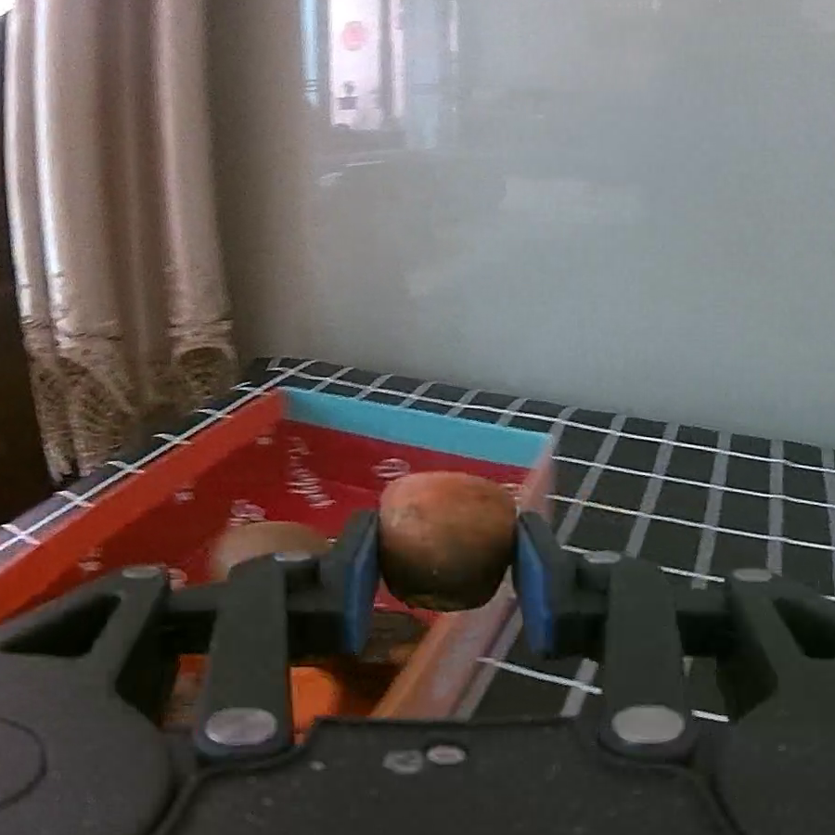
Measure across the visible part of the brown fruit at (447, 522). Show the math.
Real size ≈ 2.6 cm
Endpoints: (447, 471), (447, 610)
Size in pixels = 610 - 471 = 139 px
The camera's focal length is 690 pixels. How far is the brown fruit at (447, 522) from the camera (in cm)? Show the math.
Distance = focal length * real size / size in pixels = 690 * 2.6 / 139 = 12.9 cm
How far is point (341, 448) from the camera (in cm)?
38.8
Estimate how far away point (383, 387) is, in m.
0.536
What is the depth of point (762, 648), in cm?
6.8
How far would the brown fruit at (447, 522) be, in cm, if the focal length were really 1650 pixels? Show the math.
Distance = focal length * real size / size in pixels = 1650 * 2.6 / 139 = 30.9 cm
